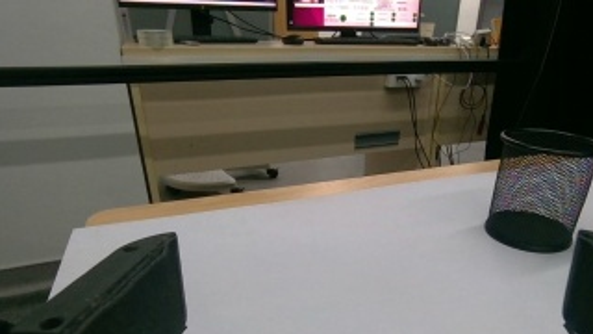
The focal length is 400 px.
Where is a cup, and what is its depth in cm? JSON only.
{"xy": [549, 156], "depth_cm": 34.0}
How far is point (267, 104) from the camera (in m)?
1.466
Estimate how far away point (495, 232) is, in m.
0.399
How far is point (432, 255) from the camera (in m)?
0.370
